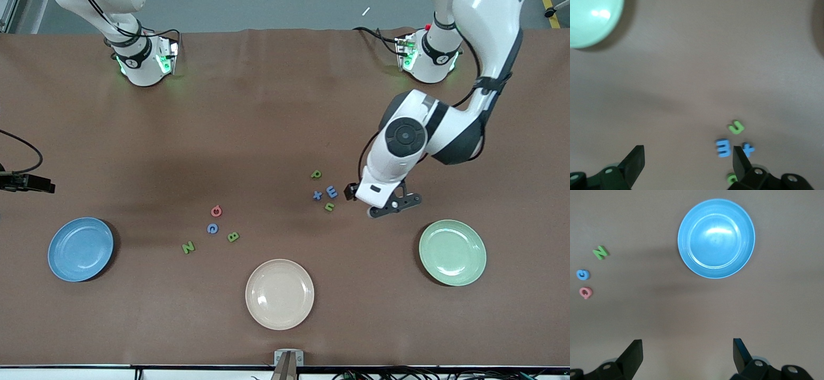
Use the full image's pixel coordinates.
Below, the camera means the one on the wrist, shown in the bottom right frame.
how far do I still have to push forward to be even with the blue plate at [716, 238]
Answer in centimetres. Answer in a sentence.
Ignoring sideways offset, the blue plate at [716, 238] is ahead of the fingertips along the tool axis by 26.2 cm.

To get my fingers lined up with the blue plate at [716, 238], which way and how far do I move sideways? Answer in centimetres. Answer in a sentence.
Centering the tool tip on the blue plate at [716, 238] calls for a sideways translation of 6.2 cm to the right.

